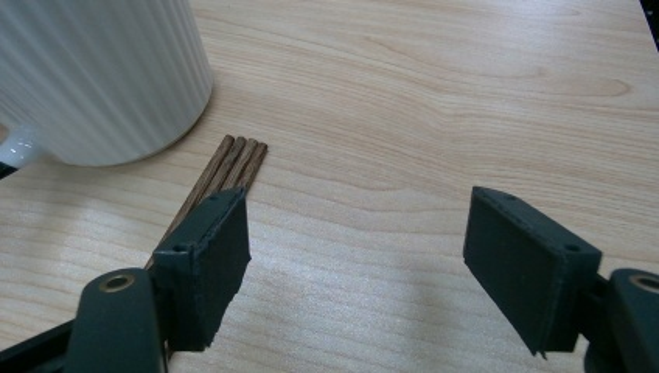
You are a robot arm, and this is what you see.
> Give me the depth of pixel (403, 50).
It's about 18.9 cm away.
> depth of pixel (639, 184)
Close to 14.4 cm.
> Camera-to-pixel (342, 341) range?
Looks like 11.2 cm.
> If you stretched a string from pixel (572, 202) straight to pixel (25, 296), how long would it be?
It comes to 21.3 cm.
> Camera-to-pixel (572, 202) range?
Roughly 14.0 cm from the viewpoint.
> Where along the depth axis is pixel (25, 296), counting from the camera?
Close to 12.0 cm.
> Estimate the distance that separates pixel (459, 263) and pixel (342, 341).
roughly 5.2 cm
